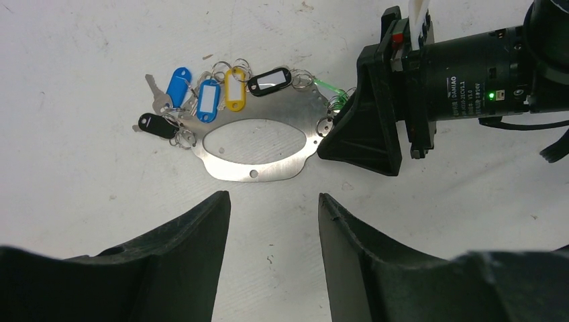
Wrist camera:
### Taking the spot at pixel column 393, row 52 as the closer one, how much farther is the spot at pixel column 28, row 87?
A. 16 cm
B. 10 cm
A. 16 cm

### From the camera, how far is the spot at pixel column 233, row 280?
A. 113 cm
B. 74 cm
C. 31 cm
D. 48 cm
C. 31 cm

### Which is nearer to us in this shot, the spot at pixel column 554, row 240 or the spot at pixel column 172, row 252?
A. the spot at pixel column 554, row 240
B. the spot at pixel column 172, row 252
B. the spot at pixel column 172, row 252

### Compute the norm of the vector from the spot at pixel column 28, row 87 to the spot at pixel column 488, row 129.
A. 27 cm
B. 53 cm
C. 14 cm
B. 53 cm

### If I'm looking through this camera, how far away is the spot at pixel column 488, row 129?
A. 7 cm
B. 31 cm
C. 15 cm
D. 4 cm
B. 31 cm

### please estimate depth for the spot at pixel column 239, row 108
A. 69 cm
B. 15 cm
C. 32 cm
C. 32 cm

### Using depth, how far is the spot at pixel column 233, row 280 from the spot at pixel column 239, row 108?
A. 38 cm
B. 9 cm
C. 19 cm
C. 19 cm

